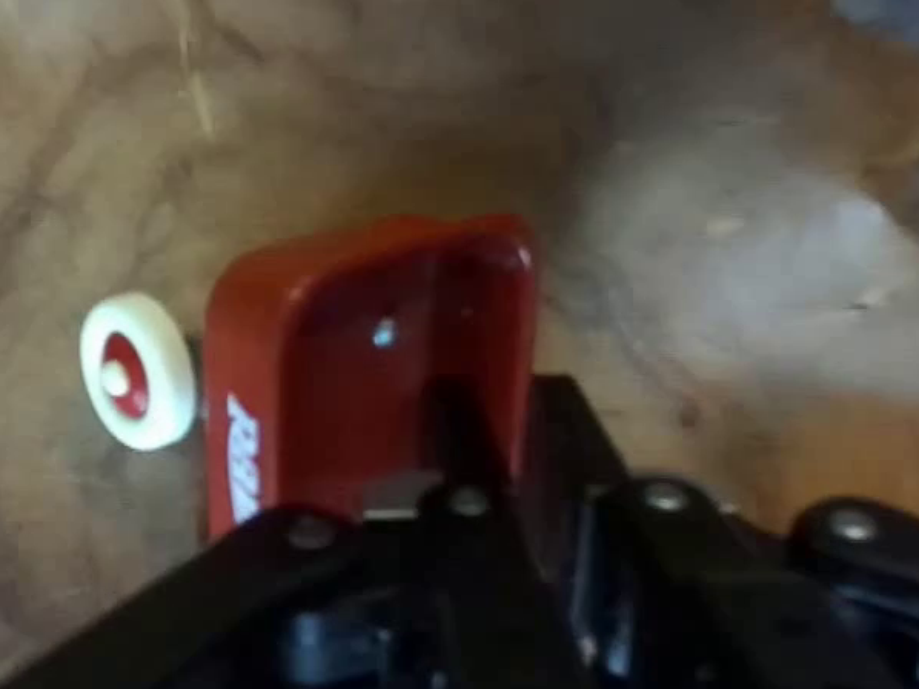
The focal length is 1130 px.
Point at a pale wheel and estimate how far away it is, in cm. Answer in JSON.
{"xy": [137, 371], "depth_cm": 17.7}
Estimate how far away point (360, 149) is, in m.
0.18
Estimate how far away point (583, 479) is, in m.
0.14
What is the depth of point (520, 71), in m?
0.17
